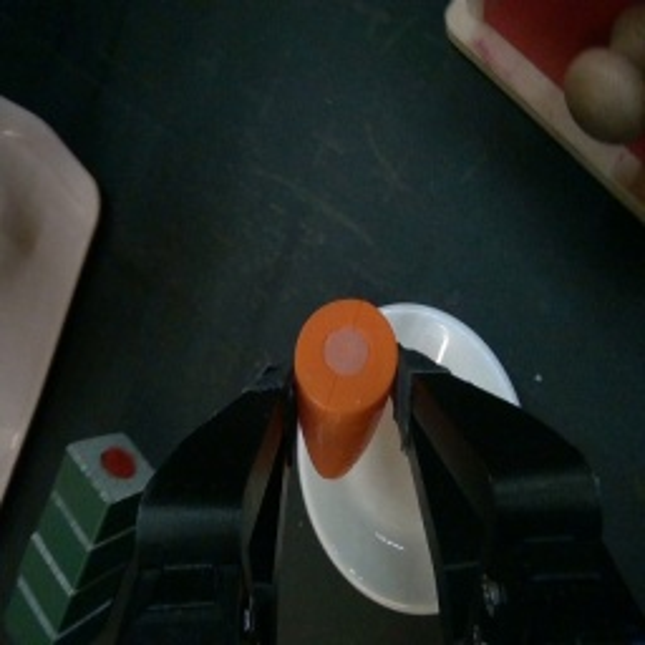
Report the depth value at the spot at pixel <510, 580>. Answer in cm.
That's 6.8 cm.
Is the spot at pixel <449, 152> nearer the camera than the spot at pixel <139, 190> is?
Yep
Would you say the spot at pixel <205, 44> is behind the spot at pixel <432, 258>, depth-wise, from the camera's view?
Yep
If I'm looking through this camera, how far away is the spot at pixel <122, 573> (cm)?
That's 23.2 cm.
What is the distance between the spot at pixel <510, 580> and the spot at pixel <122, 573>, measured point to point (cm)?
Just about 23.6 cm.
